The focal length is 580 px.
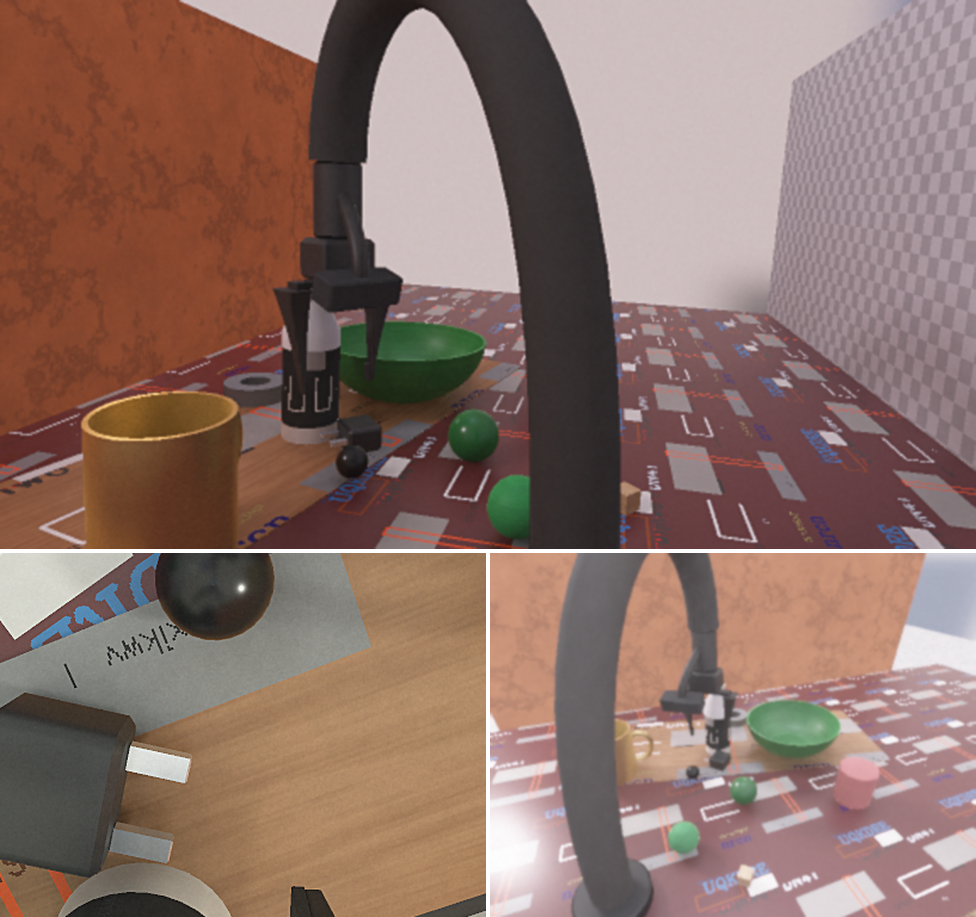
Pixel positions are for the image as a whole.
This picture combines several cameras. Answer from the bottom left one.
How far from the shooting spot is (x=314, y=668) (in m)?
0.15

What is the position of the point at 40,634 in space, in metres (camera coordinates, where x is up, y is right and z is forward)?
(0.025, -0.052, 0.143)

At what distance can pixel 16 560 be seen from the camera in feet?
0.45

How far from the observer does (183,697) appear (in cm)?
14.8

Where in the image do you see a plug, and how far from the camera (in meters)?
[65,786], 0.128 meters

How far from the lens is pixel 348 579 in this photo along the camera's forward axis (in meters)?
0.14

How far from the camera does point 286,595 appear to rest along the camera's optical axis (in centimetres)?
14.1

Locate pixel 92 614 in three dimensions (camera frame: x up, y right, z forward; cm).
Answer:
(3.0, -3.8, 14.2)

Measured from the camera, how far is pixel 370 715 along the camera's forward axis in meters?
0.15

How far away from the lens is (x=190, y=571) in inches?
4.50

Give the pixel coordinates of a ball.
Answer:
(214,579)

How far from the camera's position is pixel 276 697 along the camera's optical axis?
0.487 ft
